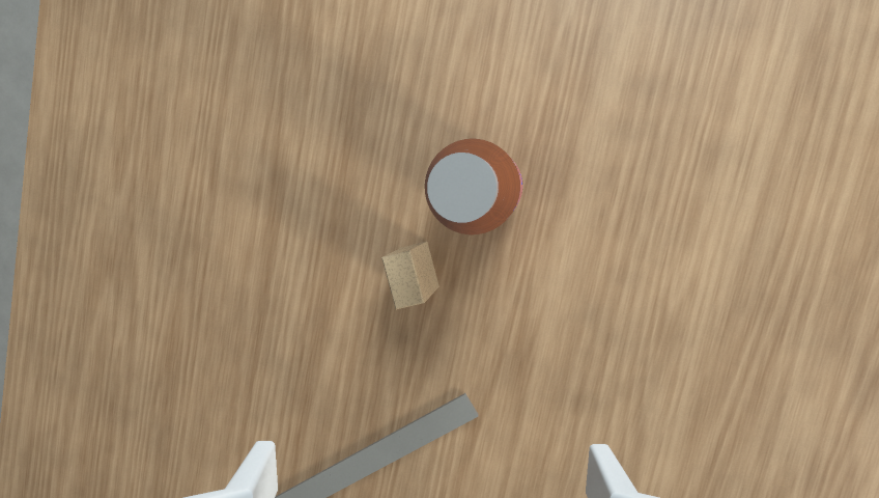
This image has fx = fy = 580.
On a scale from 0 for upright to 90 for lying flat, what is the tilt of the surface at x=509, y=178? 22 deg
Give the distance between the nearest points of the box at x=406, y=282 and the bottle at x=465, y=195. 30mm
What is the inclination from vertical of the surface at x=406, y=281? 90 deg
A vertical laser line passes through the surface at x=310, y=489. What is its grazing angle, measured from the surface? 90 deg
